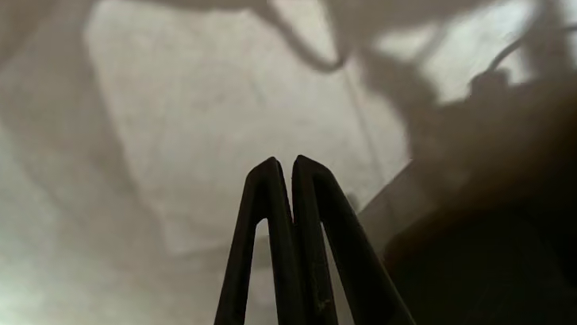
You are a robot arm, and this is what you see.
the spot at (472, 61) depth from viewpoint: 0.381 metres
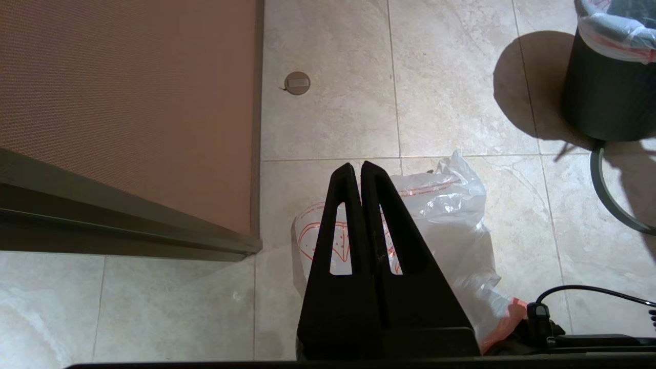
the spot at (387, 127) depth from viewpoint: 0.722 metres
